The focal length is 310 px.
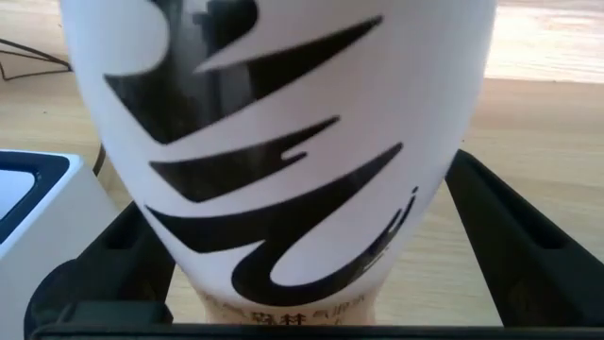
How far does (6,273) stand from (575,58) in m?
0.508

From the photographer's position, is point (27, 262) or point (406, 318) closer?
point (27, 262)

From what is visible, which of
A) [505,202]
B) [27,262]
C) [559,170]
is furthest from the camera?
[559,170]

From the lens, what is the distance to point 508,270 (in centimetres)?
8.2

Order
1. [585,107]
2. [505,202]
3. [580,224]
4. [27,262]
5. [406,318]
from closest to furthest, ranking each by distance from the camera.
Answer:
1. [505,202]
2. [27,262]
3. [406,318]
4. [580,224]
5. [585,107]

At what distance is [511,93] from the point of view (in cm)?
34.1

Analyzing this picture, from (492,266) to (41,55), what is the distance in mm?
594

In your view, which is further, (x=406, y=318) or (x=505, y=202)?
(x=406, y=318)

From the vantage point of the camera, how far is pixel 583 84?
35.5 cm

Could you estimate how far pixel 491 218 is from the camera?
0.089 metres

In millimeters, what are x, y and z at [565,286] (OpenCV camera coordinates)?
(56, 25, 65)

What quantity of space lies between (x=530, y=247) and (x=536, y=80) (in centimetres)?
38.6

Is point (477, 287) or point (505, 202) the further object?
point (477, 287)

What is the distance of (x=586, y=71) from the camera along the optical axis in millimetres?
350

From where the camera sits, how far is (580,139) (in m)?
0.276

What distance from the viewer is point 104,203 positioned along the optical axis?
0.561 ft

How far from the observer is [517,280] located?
3.08 inches

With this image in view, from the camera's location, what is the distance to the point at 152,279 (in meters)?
0.080

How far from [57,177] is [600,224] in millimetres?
328

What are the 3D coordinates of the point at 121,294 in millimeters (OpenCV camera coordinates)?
(-39, 27, 66)

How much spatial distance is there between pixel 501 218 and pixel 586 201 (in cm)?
20.4

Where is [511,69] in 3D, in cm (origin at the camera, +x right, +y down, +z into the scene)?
(24.8, -11.9, 36.1)

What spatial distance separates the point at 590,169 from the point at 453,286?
0.584 feet
